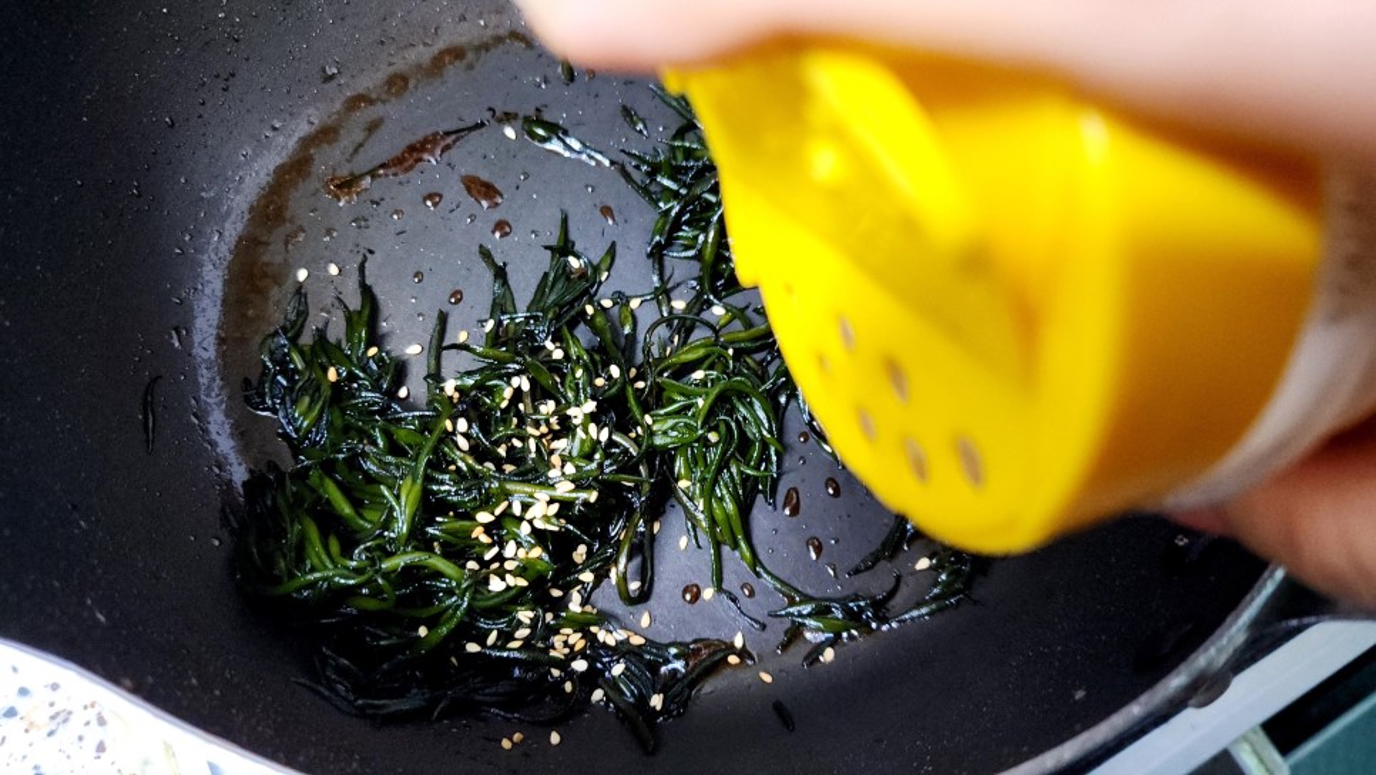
Query: Checking: how far is pixel <1258, 23> from my camera right now in m?
Result: 0.074 m
Query: I need to know if the perforated yellow lid is closer than 0.05 m to the camera.
Result: no
Query: What depth would a depth sensor at the camera report for pixel <1355, 241> in m?
Result: 0.084 m
Query: Can you tell how far pixel <1363, 83> is from the camera in m?
Result: 0.074 m
Query: Report the depth value at pixel <1325, 30>. Answer in m.
Result: 0.074 m
Query: How far does the perforated yellow lid at <1004, 285> sit from pixel <1355, 241> in m?
Result: 0.029 m
Query: Please determine how far apart pixel <1258, 23> and pixel <1363, 83> are. Answer in m.
Result: 0.009 m
